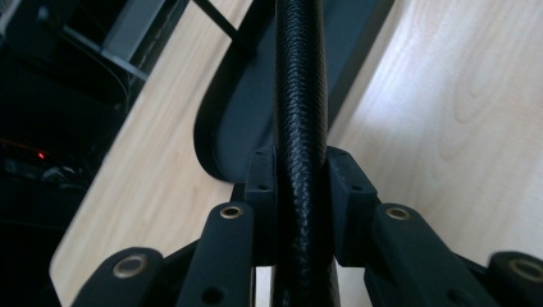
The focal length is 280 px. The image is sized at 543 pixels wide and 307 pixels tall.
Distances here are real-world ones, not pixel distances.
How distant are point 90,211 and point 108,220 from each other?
6.1 cm

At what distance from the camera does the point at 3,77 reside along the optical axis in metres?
1.069

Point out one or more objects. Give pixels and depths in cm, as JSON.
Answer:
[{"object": "close black textured rod", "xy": [301, 115], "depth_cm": 10.4}]

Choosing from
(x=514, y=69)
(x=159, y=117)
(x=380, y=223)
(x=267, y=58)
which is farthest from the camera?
(x=159, y=117)

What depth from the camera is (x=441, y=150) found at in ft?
0.659

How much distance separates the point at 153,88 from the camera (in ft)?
1.483

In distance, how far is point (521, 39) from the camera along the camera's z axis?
195mm

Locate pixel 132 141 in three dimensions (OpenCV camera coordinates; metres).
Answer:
(-0.218, -0.020, 0.433)

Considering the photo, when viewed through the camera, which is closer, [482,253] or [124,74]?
[482,253]

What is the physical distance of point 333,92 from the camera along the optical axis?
236 millimetres

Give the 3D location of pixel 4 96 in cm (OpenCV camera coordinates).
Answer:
(-108.6, -23.3, 112.3)

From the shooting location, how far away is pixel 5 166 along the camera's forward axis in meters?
1.215

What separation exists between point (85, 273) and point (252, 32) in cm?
39.9

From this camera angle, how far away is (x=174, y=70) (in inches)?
17.05

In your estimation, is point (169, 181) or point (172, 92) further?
point (172, 92)

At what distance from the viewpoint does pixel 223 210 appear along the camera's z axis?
75 mm

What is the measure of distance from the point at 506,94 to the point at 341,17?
0.537 ft
